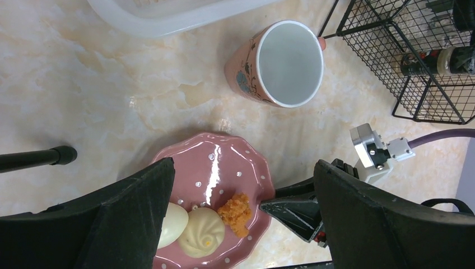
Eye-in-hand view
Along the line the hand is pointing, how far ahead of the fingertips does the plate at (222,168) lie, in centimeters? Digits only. 8.9
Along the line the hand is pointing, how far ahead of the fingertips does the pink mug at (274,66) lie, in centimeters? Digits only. 17.8
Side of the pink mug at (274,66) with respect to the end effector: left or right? right
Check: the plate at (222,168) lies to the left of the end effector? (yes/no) Yes
